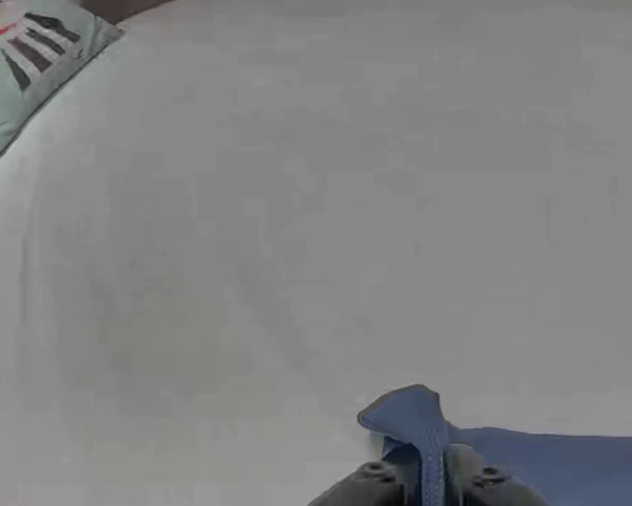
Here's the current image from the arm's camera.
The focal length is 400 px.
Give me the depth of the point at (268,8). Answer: ~52.8 cm
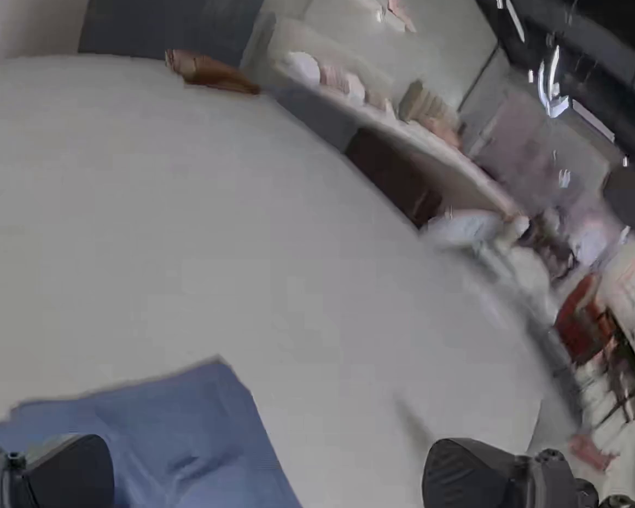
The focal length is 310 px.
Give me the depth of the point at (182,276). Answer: ~27.1 cm
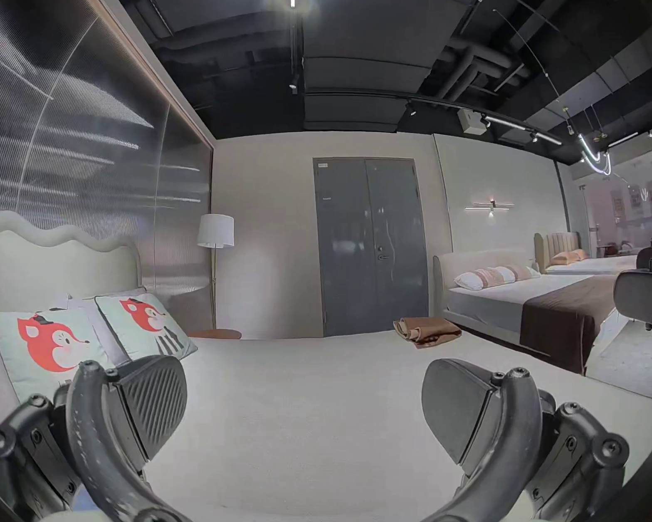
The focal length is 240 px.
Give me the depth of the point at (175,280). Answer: ~188.0 cm
